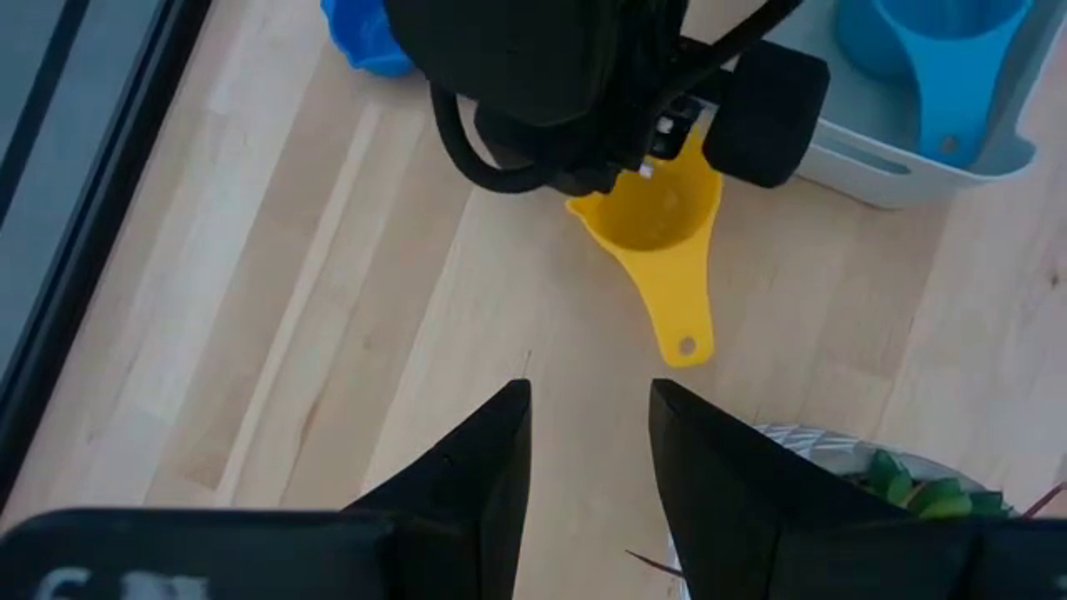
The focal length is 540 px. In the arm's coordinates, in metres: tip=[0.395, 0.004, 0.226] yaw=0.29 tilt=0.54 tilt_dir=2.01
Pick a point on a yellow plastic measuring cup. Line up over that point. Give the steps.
Yellow plastic measuring cup: pixel (651, 222)
Spot straight below the gripper: (588, 403)
Offset right in the image ≈ 0.040 m
Offset up in the image ≈ 0.110 m
Image right, in the arm's axes = (cos(yaw), sin(yaw)) = (cos(0.29), sin(0.29)) = (0.958, 0.286)
Image up, in the arm's axes = (-sin(yaw), cos(yaw)) = (-0.286, 0.958)
Move = offset right * image right + offset up * image up = 0.040 * (0.958, 0.286) + 0.110 * (-0.286, 0.958) = (0.007, 0.117) m
Target = tip + move = (0.395, 0.004) + (0.007, 0.117) = (0.402, 0.121) m
Distance to move = sqrt(0.007^2 + 0.117^2) = 0.117 m
Lined up to begin with (within 0.02 m)? 0.117 >= 0.02, so no
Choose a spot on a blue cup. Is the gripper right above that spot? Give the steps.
Blue cup: pixel (931, 42)
Spot straight below the gripper: (588, 403)
Offset right in the image ≈ 0.180 m
Offset up in the image ≈ 0.182 m
Image right, in the arm's axes = (cos(yaw), sin(yaw)) = (cos(0.29), sin(0.29)) = (0.958, 0.286)
Image up, in the arm's axes = (-sin(yaw), cos(yaw)) = (-0.286, 0.958)
Move = offset right * image right + offset up * image up = 0.180 * (0.958, 0.286) + 0.182 * (-0.286, 0.958) = (0.120, 0.226) m
Target = tip + move = (0.395, 0.004) + (0.120, 0.226) = (0.515, 0.230) m
Distance to move = sqrt(0.120^2 + 0.226^2) = 0.256 m
Lined up (within 0.02 m)? 0.256 >= 0.02, so no
